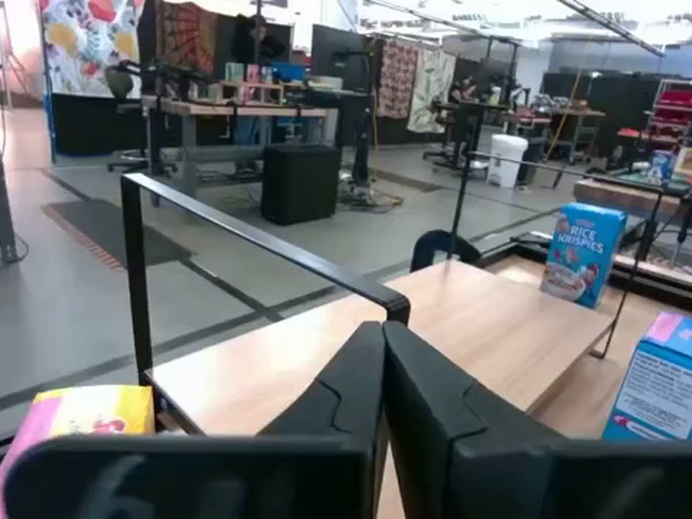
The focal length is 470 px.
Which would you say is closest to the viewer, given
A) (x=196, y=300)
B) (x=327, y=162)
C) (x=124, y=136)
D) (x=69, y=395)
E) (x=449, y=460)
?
(x=449, y=460)

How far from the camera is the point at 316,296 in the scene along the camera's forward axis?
8.675 feet

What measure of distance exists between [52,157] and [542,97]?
500.3cm

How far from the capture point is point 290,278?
286.8 centimetres

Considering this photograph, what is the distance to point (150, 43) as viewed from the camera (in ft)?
12.830

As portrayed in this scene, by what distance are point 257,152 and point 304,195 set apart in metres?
0.643

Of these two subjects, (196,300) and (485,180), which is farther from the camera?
(485,180)

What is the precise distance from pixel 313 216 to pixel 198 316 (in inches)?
75.39

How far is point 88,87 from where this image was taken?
156.20 inches

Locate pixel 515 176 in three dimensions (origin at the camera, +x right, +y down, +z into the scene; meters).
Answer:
(1.909, -0.935, 5.277)

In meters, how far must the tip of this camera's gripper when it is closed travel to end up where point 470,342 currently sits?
0.314

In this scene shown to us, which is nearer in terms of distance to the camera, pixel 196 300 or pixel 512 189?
pixel 196 300

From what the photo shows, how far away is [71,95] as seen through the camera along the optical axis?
409.5 centimetres

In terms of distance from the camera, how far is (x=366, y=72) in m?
4.925

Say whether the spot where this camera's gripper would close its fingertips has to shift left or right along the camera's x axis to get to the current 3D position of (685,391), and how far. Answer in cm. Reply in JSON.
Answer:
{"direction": "right", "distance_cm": 18.1}

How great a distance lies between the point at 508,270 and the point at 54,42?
4431 mm

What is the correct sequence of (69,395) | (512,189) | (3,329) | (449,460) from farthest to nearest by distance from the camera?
(512,189) > (3,329) > (69,395) > (449,460)

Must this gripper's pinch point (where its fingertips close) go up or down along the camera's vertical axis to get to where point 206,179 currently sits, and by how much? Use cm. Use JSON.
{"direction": "up", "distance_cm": 70.5}

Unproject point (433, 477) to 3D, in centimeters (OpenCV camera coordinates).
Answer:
(1.3, 3.2, 6.7)

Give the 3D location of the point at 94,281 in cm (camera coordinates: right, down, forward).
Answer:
(-134.1, 11.9, 246.5)

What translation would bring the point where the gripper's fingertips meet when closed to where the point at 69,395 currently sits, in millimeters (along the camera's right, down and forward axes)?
(-114, 31, 64)

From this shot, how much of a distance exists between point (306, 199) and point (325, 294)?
144.7 centimetres

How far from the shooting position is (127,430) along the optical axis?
164 millimetres

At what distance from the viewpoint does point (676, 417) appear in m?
0.265

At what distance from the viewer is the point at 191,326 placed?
7.149 feet

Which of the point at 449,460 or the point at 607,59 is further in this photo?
the point at 607,59

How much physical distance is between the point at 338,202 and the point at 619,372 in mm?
4164
